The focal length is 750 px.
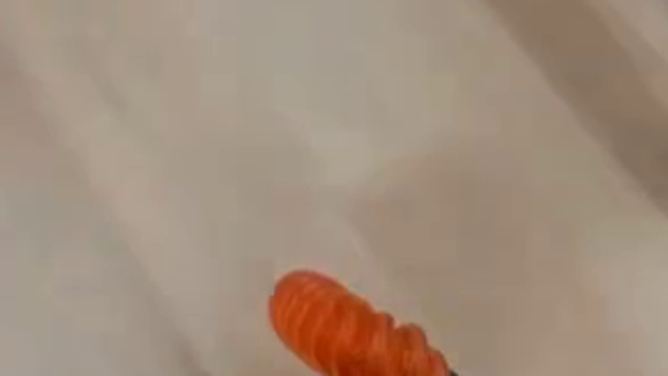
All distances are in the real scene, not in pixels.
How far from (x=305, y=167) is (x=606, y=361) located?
85mm

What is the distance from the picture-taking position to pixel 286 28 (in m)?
0.196

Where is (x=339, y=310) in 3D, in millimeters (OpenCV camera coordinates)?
(1, 19, 118)

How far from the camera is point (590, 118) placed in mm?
200

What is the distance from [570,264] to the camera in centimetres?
18.3

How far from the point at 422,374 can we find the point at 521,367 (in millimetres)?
81

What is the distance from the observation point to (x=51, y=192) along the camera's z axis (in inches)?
6.67

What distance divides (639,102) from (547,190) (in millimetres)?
40

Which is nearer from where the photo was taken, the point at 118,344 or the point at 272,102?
the point at 118,344

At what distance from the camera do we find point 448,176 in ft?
0.613

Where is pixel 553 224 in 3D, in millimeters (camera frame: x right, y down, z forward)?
(55, 9, 186)

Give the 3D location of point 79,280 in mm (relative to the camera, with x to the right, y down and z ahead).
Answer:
(-56, 20, 163)

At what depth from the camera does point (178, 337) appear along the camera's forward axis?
0.161 metres

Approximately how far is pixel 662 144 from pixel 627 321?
5.1 cm

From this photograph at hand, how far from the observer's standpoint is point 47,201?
16.9 cm

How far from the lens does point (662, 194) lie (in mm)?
195

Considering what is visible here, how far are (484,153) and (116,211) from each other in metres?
0.091

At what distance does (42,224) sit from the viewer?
0.166 meters

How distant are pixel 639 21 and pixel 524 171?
0.203 feet
